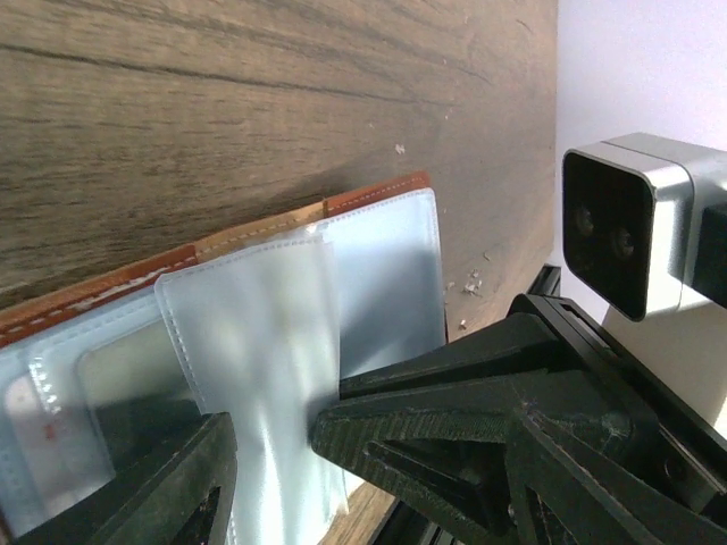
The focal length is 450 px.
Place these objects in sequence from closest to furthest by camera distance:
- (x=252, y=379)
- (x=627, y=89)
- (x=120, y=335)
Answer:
(x=120, y=335)
(x=252, y=379)
(x=627, y=89)

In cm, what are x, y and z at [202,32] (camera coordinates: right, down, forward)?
(-3.8, -5.6, 10.1)

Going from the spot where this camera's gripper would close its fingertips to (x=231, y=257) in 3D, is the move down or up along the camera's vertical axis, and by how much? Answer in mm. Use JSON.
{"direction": "up", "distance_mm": 39}

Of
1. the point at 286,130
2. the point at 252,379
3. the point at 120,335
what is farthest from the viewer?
the point at 286,130

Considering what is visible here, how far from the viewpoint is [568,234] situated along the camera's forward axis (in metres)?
0.143

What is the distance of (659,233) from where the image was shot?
103mm

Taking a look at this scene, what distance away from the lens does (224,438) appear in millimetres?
95

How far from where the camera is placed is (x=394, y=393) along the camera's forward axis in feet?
0.433

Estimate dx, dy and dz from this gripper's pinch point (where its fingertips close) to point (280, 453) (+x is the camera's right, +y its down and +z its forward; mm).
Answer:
(-23, 11, 19)

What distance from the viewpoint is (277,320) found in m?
0.110

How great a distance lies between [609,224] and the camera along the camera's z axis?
12.0 cm

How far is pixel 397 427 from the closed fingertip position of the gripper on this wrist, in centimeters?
2.9

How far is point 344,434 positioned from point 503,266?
280mm

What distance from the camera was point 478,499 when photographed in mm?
137

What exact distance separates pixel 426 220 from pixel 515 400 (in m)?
0.069

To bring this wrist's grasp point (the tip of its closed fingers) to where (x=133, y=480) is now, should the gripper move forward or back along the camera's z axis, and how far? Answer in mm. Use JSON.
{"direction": "back", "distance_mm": 30}

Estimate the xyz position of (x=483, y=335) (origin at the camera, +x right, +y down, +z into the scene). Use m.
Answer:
(0.038, 0.020, 0.148)

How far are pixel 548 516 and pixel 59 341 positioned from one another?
91mm

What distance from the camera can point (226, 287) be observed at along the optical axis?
0.097 m

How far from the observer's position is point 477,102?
28.3 centimetres

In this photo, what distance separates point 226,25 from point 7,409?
0.092 metres

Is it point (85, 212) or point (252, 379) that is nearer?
point (85, 212)

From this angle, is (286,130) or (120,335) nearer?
(120,335)

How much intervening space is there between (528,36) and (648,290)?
0.384 m

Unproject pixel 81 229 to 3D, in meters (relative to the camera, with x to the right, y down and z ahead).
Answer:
(-0.052, -0.008, 0.080)

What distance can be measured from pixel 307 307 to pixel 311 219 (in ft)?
0.083

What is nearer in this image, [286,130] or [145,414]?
[145,414]
